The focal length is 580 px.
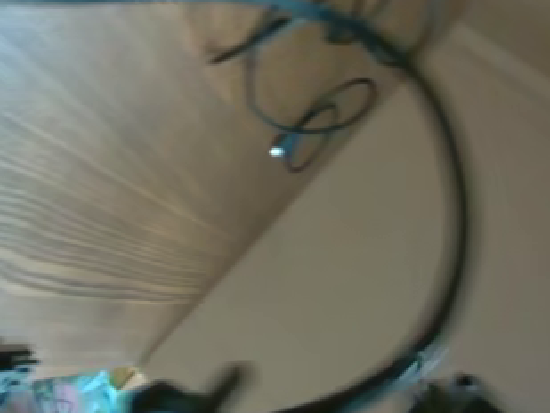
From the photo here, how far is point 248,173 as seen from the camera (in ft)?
2.431

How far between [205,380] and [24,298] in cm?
49.5

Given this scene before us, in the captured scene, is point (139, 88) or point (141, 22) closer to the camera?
point (141, 22)

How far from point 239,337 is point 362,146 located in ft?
1.222

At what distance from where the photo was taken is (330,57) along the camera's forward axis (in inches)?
26.98

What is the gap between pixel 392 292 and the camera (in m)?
0.935

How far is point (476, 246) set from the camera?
0.928 metres

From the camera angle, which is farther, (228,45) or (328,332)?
(328,332)

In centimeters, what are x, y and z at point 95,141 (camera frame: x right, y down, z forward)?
(-14.3, -5.2, 44.3)

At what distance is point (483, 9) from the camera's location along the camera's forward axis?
90.5 centimetres

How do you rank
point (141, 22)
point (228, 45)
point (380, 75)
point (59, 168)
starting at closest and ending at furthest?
1. point (141, 22)
2. point (59, 168)
3. point (228, 45)
4. point (380, 75)

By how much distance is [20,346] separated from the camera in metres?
0.583

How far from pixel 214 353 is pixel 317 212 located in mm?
290

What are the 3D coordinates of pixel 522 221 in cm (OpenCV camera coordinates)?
(36.0, 2.2, 92.4)

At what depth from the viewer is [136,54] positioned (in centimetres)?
41.0

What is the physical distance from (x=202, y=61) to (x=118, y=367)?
58.6cm

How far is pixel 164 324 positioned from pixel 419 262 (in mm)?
408

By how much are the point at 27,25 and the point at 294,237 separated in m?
0.698

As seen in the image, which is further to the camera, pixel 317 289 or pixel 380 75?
pixel 317 289

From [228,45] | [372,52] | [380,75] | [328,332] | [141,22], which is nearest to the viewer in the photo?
[141,22]

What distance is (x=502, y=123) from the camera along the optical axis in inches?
37.51

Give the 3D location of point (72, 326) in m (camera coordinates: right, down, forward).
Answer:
(-0.237, 0.141, 0.647)

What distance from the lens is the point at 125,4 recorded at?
1.206 feet
